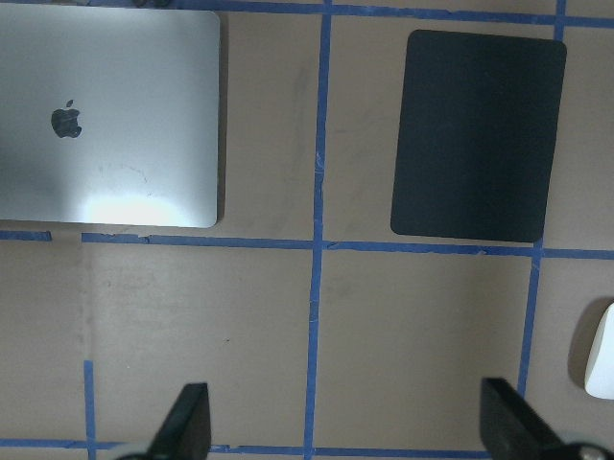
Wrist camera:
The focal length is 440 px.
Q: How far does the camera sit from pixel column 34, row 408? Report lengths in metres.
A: The camera is 0.49 m from pixel column 34, row 408.
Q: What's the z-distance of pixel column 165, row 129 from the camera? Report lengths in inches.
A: It's about 18 in away.
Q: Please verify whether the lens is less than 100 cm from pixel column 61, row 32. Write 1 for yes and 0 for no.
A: 1
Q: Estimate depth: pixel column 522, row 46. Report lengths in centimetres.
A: 45 cm or so.
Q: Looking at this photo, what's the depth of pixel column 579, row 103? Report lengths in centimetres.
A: 46 cm.
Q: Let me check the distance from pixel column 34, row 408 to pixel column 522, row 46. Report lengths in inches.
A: My estimate is 26 in.
